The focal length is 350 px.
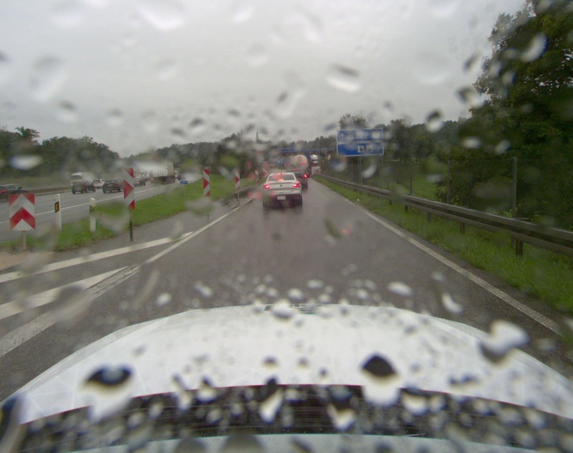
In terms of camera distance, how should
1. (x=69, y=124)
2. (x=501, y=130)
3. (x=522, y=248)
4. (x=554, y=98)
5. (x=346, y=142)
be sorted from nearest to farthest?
(x=522, y=248) < (x=69, y=124) < (x=501, y=130) < (x=554, y=98) < (x=346, y=142)

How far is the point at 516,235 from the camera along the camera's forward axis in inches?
206

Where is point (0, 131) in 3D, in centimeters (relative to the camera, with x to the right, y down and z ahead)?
(-572, -188, 686)

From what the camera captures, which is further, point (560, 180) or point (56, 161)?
point (56, 161)

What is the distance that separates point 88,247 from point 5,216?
1.65 m

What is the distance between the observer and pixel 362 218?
10.9 m

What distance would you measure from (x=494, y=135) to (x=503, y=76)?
2.94m

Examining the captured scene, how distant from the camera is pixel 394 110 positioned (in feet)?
105

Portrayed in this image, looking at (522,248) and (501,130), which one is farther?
(501,130)

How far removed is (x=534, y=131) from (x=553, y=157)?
3.34 feet

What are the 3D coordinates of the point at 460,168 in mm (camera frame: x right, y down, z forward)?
(4637, -1558, 9204)

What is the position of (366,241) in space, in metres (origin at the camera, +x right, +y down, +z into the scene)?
(1.67, 0.28, 7.49)

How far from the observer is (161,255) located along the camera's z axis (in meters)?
7.02

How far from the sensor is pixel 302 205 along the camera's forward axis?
48.1 ft

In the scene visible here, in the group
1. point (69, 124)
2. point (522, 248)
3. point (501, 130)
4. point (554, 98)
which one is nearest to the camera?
point (522, 248)

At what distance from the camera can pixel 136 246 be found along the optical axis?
804 centimetres

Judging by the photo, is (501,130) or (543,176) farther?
(501,130)

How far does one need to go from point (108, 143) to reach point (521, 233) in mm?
8455

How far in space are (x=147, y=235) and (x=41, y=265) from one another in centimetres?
215

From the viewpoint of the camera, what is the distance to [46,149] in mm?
7325

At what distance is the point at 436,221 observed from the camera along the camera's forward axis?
964 cm

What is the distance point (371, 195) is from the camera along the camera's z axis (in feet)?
57.8

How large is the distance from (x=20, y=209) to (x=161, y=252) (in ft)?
10.4
